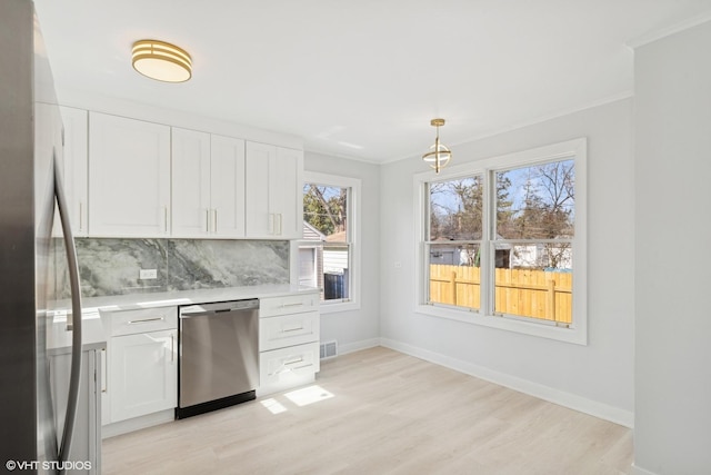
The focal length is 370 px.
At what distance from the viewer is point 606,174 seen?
3.01 meters

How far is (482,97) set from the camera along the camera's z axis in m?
2.95

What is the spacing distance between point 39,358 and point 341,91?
103 inches

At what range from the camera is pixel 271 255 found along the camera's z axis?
4156 mm

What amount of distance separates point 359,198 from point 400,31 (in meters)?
2.97

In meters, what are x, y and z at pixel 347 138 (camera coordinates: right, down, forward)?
(-0.09, -1.10, 4.11)

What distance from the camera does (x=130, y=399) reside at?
272 centimetres

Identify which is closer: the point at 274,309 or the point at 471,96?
the point at 471,96

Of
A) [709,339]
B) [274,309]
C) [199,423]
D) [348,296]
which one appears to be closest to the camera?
[709,339]

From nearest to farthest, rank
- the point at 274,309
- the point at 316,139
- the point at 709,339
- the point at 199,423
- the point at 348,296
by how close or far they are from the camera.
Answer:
1. the point at 709,339
2. the point at 199,423
3. the point at 274,309
4. the point at 316,139
5. the point at 348,296

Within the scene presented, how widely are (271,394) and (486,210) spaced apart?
2.83 m

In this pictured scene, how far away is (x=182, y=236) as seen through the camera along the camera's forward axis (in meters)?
3.29

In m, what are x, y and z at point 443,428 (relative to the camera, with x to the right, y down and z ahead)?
(0.68, 1.46, 2.83)

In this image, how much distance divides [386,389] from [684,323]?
93.9 inches

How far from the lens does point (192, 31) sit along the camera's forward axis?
2037mm

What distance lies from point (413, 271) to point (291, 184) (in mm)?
1906

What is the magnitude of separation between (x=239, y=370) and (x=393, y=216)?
9.09 feet

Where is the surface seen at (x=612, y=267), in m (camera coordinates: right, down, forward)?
(2.07, 0.24, 2.97)

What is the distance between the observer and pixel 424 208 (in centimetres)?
470

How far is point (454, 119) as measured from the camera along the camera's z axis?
3.46 meters

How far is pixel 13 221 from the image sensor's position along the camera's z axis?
578mm

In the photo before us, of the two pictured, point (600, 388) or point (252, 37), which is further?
point (600, 388)

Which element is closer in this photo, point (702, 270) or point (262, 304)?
point (702, 270)
